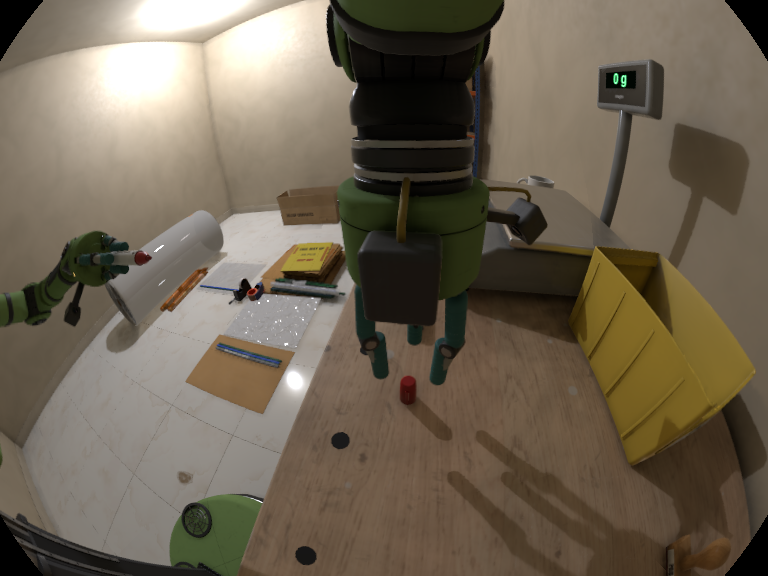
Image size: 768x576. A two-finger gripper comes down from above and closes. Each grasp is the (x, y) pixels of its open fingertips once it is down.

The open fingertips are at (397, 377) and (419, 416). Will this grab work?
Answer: Yes

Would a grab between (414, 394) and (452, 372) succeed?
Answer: No

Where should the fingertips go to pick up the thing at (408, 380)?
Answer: [[389, 395], [426, 396]]

